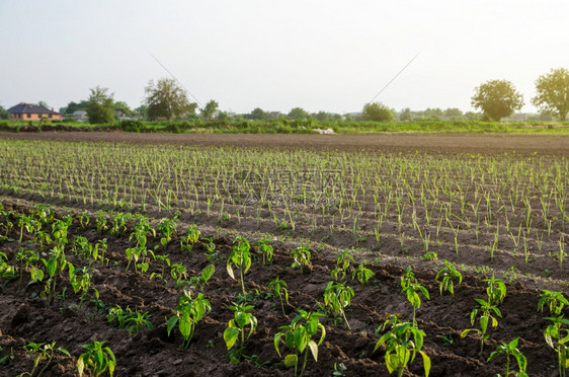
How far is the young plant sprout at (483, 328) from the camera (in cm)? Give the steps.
Opposite edges: (499, 308), (480, 354)
Real span ≈ 32.1 cm
Apparent span = √((499 - 480)² + (354 - 308)²) = 50 px
Focal length ≈ 510 px
Depth = focal length · real span / apparent span = 510 · 32.1 / 50 = 327.4 cm
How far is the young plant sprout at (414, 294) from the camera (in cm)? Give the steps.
Opposite edges: (409, 266), (414, 322)
Real span ≈ 38.5 cm
Apparent span = √((414 - 409)² + (322 - 266)²) = 56 px
Depth = focal length · real span / apparent span = 510 · 38.5 / 56 = 350.6 cm
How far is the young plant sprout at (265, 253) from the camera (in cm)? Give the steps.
Opposite edges: (258, 239), (270, 263)
Real span ≈ 25.7 cm
Apparent span = √((270 - 258)² + (263 - 239)²) = 27 px
Depth = focal length · real span / apparent span = 510 · 25.7 / 27 = 485.4 cm
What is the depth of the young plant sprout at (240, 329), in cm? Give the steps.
Opposite edges: (246, 303), (232, 362)
Real span ≈ 36.1 cm
Apparent span = √((246 - 232)² + (362 - 303)²) = 61 px
Depth = focal length · real span / apparent span = 510 · 36.1 / 61 = 301.8 cm
